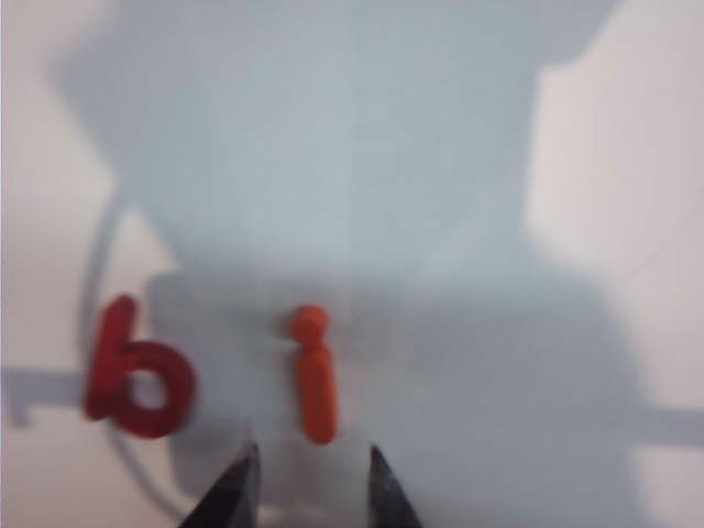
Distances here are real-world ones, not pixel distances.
The segment joining the spot at 334,468 and the spot at 660,292 has a length of 8.5 cm.
The spot at 660,292 is at a depth of 10.4 cm.
Straight-line distance, the spot at 464,340 to the spot at 523,424: 2.6 cm.
Along the camera's viewing axis, the spot at 334,468 is 12.6 cm out.
Along the camera's viewing axis, the spot at 464,340 is 11.1 cm out.
